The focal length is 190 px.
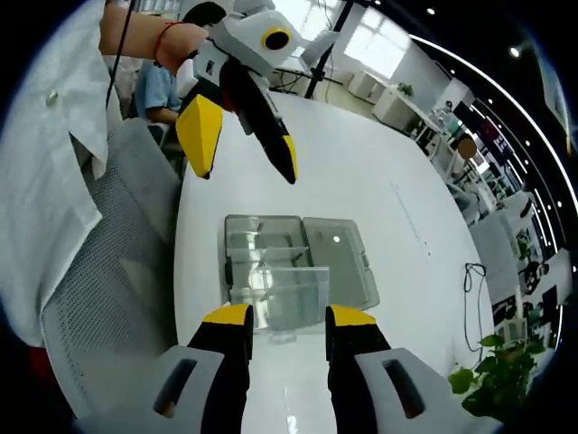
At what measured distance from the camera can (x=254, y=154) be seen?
0.412m

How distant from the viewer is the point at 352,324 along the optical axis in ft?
0.264

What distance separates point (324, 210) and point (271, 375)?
1.041 feet

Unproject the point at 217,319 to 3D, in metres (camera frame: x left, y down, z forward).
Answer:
(0.036, 0.048, 0.080)

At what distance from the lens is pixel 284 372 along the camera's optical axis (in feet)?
0.683

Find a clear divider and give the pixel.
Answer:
(291, 293)

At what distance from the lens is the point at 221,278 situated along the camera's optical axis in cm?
25.7

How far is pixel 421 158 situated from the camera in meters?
0.846

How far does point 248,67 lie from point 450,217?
0.904m

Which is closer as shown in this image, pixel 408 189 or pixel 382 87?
pixel 408 189

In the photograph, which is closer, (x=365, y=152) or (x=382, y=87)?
(x=365, y=152)

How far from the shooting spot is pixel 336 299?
0.877 ft

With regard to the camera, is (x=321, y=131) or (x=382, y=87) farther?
(x=382, y=87)

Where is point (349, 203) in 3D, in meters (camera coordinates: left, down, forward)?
(-0.137, -0.040, 0.424)

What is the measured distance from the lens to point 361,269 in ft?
1.025

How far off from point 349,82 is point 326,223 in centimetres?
535.8

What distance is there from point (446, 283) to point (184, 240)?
66.7 centimetres

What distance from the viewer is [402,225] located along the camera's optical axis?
454 millimetres
